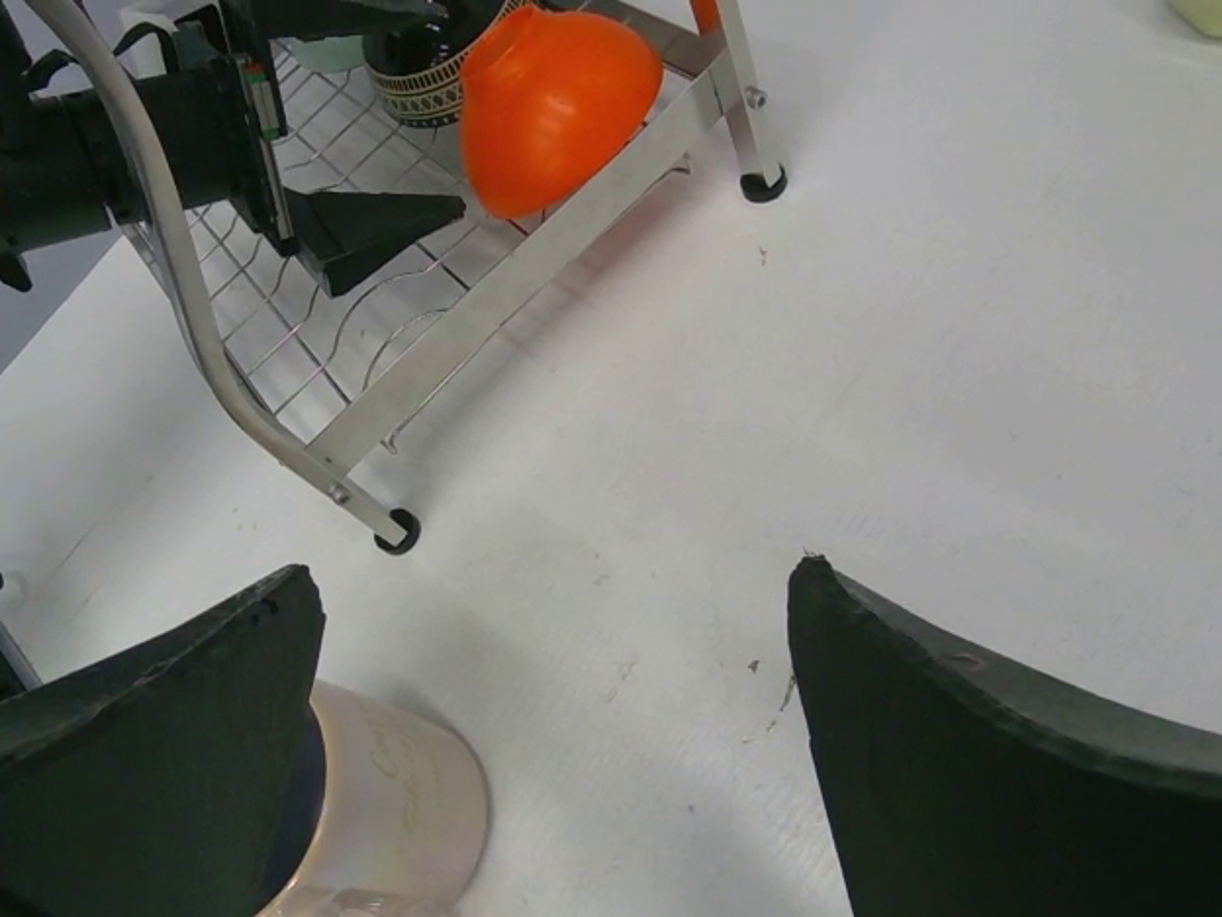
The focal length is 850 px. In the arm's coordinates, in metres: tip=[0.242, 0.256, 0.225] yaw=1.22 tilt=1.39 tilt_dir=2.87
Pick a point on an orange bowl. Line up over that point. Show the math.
Orange bowl: pixel (561, 77)
Where the gripper would land: (763, 766)
Offset right in the picture ≈ -0.039 m
Offset up in the picture ≈ 0.278 m
Picture right, in the arm's axes = (cos(yaw), sin(yaw)) = (cos(1.22), sin(1.22)) = (0.344, 0.939)
Picture up, in the arm's axes = (-sin(yaw), cos(yaw)) = (-0.939, 0.344)
Move = offset right × picture right + offset up × picture up = -0.039 × (0.344, 0.939) + 0.278 × (-0.939, 0.344) = (-0.274, 0.059) m
Goal = tip + move = (0.242, 0.256) + (-0.274, 0.059) = (-0.032, 0.315) m
Distance to move = √((-0.274)² + 0.059²) = 0.280 m
Lined up to begin with (within 0.02 m)? 0.280 ≥ 0.02, so no
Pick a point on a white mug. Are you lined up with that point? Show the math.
White mug: pixel (394, 853)
Where the gripper would land: (763, 766)
Offset right in the picture ≈ -0.115 m
Offset up in the picture ≈ -0.032 m
Picture right, in the arm's axes = (cos(yaw), sin(yaw)) = (cos(1.22), sin(1.22)) = (0.344, 0.939)
Picture up, in the arm's axes = (-sin(yaw), cos(yaw)) = (-0.939, 0.344)
Move = offset right × picture right + offset up × picture up = -0.115 × (0.344, 0.939) + (-0.032) × (-0.939, 0.344) = (-0.010, -0.119) m
Goal = tip + move = (0.242, 0.256) + (-0.010, -0.119) = (0.232, 0.137) m
Distance to move = √((-0.010)² + (-0.119)²) = 0.119 m
Lined up (within 0.02 m)? 0.119 ≥ 0.02, so no
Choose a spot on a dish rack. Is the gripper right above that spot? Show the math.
Dish rack: pixel (347, 361)
Where the gripper would land: (763, 766)
Offset right in the picture ≈ -0.216 m
Offset up in the picture ≈ 0.241 m
Picture right, in the arm's axes = (cos(yaw), sin(yaw)) = (cos(1.22), sin(1.22)) = (0.344, 0.939)
Picture up, in the arm's axes = (-sin(yaw), cos(yaw)) = (-0.939, 0.344)
Move = offset right × picture right + offset up × picture up = -0.216 × (0.344, 0.939) + 0.241 × (-0.939, 0.344) = (-0.301, -0.120) m
Goal = tip + move = (0.242, 0.256) + (-0.301, -0.120) = (-0.059, 0.136) m
Distance to move = √((-0.301)² + (-0.120)²) = 0.324 m
Lined up (within 0.02 m)? 0.324 ≥ 0.02, so no
